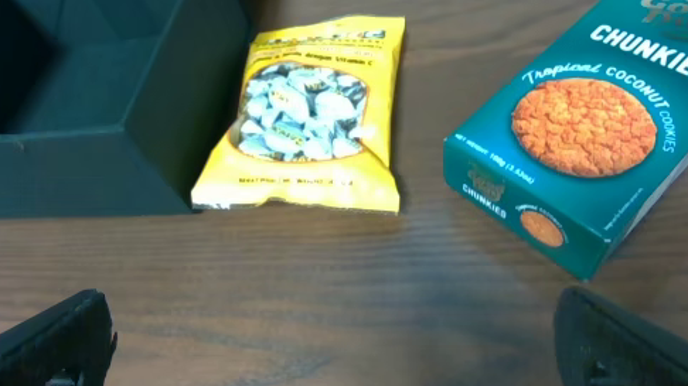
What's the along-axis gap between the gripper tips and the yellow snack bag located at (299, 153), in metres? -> 0.155
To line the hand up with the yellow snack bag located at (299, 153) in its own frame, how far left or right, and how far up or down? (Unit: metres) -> 0.015 left; 0.031 down
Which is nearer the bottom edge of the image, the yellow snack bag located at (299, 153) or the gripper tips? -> the gripper tips
